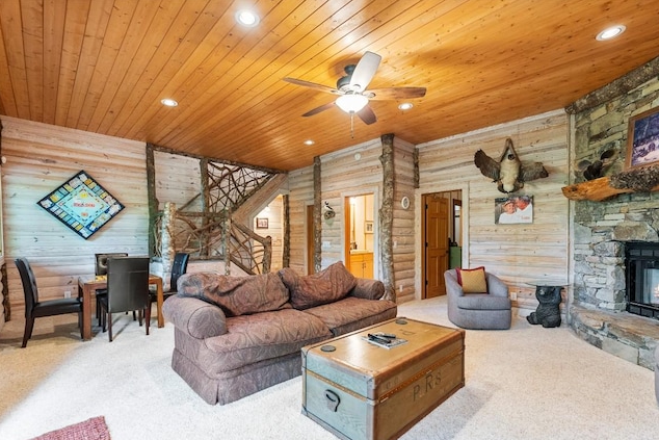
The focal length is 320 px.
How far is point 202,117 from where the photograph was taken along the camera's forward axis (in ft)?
15.0

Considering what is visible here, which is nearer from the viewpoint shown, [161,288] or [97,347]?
[97,347]

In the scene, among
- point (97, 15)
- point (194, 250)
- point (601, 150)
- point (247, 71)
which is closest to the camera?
point (97, 15)

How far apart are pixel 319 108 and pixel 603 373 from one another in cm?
359

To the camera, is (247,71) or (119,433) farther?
(247,71)

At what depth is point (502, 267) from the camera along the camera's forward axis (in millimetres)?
5006

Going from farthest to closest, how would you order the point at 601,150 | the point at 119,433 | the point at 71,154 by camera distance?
the point at 71,154 > the point at 601,150 > the point at 119,433

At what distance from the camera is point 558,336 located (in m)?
3.87

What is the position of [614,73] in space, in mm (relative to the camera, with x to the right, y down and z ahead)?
(3014, -1548, 3429)

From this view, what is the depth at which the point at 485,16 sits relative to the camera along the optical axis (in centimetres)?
245

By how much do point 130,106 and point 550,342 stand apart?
5.88 m

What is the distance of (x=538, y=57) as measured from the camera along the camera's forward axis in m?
3.05

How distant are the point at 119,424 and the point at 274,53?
3099 mm

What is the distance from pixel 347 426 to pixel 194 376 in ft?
4.34

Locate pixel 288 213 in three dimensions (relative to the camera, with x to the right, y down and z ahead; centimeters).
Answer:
(-104, -16, 818)

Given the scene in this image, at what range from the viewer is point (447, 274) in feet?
15.3

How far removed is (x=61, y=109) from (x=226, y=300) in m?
3.73

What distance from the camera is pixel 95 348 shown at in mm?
3425

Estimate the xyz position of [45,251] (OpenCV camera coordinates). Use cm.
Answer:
(-437, 48, 495)

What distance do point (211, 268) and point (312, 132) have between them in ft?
10.3

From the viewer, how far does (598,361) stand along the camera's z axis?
10.2 feet

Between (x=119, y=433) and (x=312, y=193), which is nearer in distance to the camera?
(x=119, y=433)

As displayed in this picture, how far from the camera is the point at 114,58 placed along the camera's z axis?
307 cm
